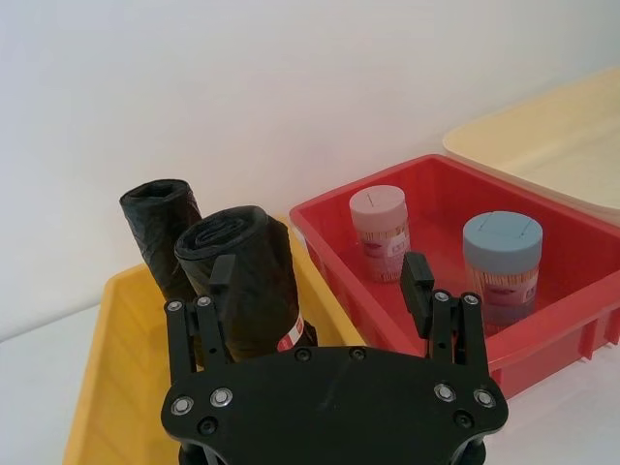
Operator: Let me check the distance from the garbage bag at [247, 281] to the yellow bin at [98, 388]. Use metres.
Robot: Roughly 0.154 meters.
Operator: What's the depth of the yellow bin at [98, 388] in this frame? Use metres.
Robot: Close to 0.250 meters.
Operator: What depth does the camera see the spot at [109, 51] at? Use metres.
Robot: It's roughly 0.350 meters from the lens.
